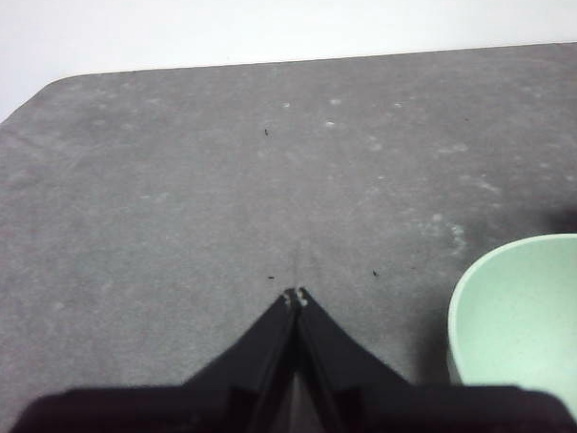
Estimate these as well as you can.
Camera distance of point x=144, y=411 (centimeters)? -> 5.4
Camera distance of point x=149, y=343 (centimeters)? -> 27.2
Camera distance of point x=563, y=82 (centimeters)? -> 59.5
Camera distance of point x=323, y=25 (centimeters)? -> 71.4
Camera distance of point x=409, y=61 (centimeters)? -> 71.0
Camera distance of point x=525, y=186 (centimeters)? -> 39.0
